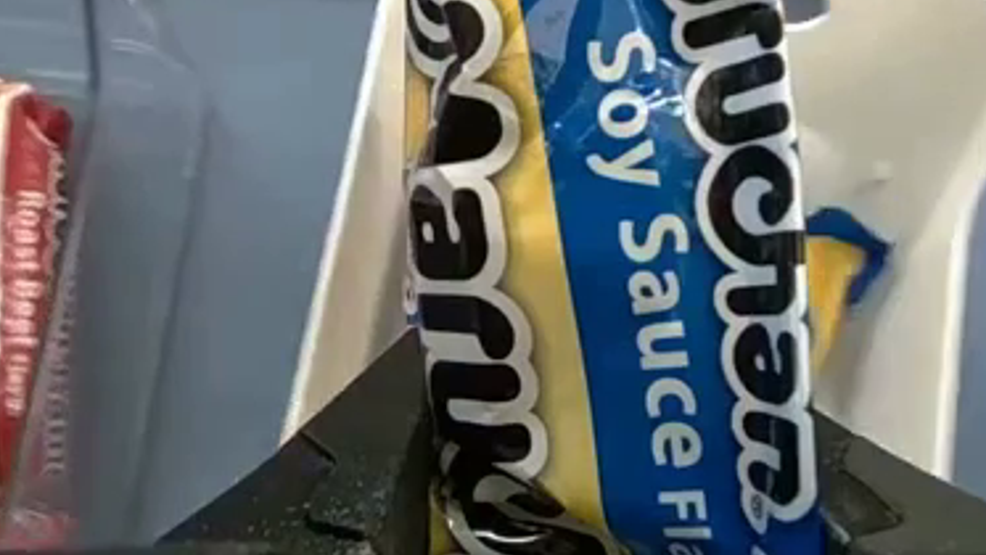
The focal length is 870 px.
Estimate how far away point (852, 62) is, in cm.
20.1
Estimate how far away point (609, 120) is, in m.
0.067
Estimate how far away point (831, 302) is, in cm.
22.2
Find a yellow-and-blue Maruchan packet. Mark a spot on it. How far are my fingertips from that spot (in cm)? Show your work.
Where the fingertips would meet: at (570, 378), depth ≈ 10.9 cm
Yellow-and-blue Maruchan packet: at (601, 233), depth ≈ 6.8 cm
Forward = object depth − fingertip depth = 6.8 − 10.9 = -4.1 cm
Right of the fingertips ≈ -0.2 cm
Down from the fingertips ≈ -1.8 cm
Distance = √(forward² + right² + down²) = √((-4.1)² + (-0.2)² + (-1.8)²) = 4.5 cm
